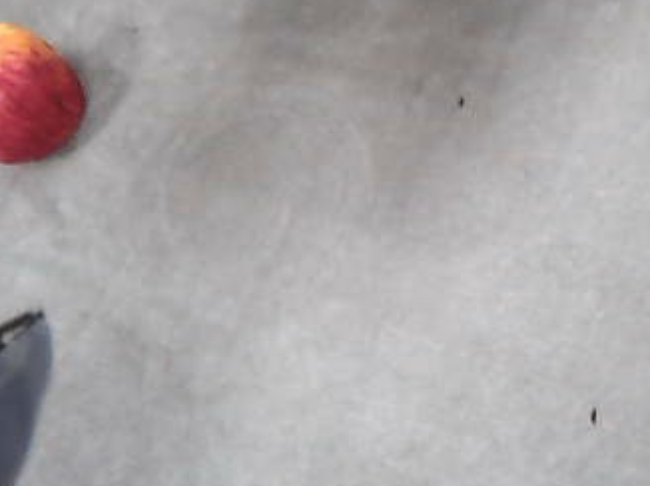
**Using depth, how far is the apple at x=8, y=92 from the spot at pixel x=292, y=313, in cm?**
19.0 cm.

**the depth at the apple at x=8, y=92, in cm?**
47.4 cm.

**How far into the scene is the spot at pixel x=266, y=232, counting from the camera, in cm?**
45.3 cm.

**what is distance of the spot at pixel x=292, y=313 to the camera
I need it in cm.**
43.2 cm.

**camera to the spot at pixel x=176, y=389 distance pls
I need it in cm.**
44.0 cm.

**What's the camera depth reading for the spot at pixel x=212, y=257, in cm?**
45.9 cm.

